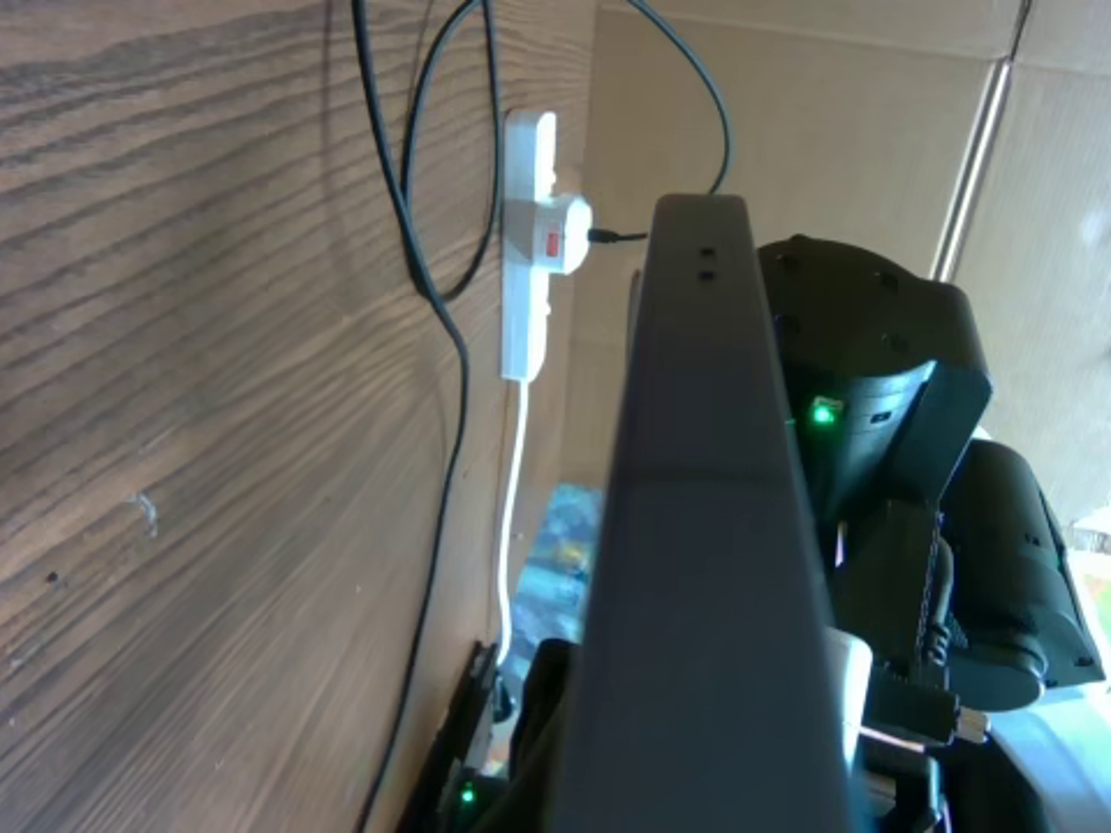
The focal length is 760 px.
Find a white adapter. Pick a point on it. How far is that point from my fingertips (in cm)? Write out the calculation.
Where the fingertips would meet: pixel (633, 683), depth ~ 9.5 cm
White adapter: pixel (549, 220), depth ~ 53.3 cm
Forward = object depth - fingertip depth = 53.3 - 9.5 = 43.8 cm
Right of the fingertips ~ -6.4 cm
Down from the fingertips ~ -17.3 cm
Straight-line distance = sqrt(forward**2 + right**2 + down**2) = sqrt(43.8**2 + (-6.4)**2 + (-17.3)**2) = 47.5 cm
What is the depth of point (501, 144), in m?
0.50
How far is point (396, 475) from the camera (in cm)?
40.1
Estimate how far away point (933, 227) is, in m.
0.87
